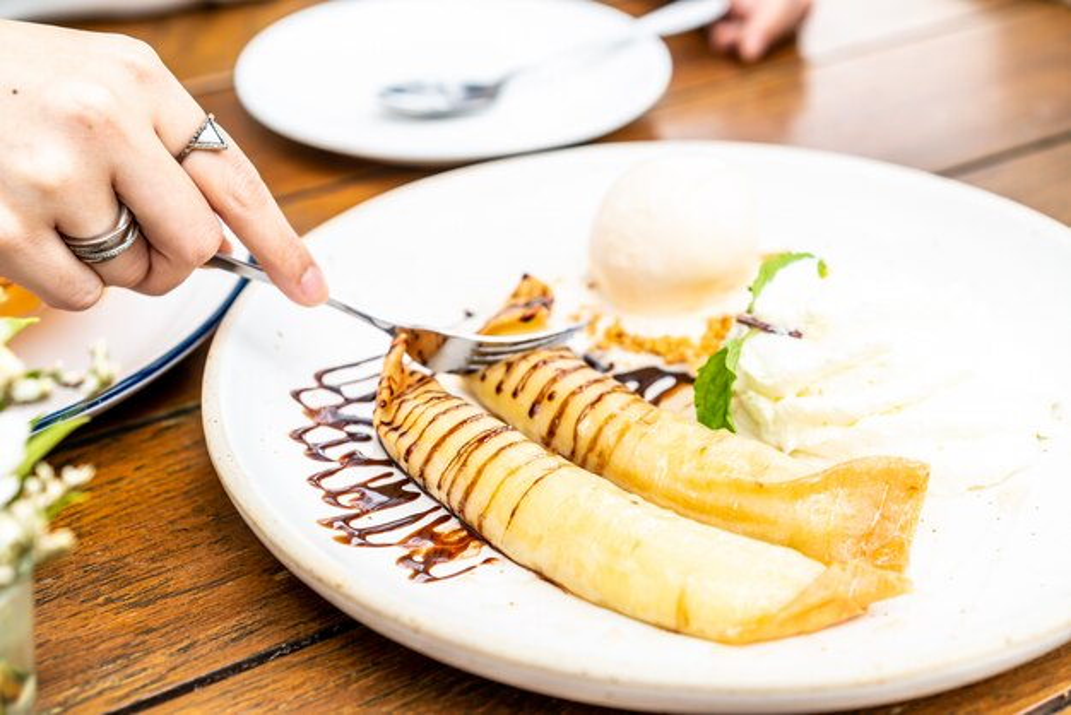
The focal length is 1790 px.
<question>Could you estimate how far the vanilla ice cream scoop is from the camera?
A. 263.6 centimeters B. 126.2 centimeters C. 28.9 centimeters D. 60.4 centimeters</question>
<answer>D</answer>
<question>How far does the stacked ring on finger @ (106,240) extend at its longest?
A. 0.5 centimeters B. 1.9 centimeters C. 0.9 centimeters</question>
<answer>B</answer>
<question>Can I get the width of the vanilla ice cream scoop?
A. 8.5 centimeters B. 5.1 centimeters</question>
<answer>B</answer>
